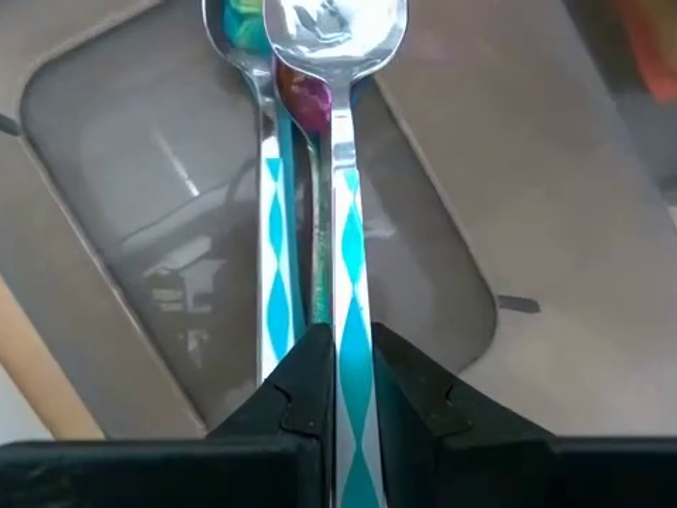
In this image, is the spoon at [336, 34] over 0.15 meters away from the camera? True or false?
=> False.
Please give distance of pixel [26, 112] from the spoon at [336, 34].
=> 0.114 meters.
What's nearer the camera in this picture, the bin at [127, 212] or pixel [533, 282]?
=> The bin at [127, 212].
In terms of depth, which comes first from the camera: pixel [250, 291] or pixel [649, 109]?
=> Pixel [250, 291].
Give me the depth of pixel [246, 356].
=> 0.165 meters.
At what distance from the camera does pixel [26, 112] appear?
=> 0.149 meters.
depth of pixel [454, 96]
=> 0.181 meters.
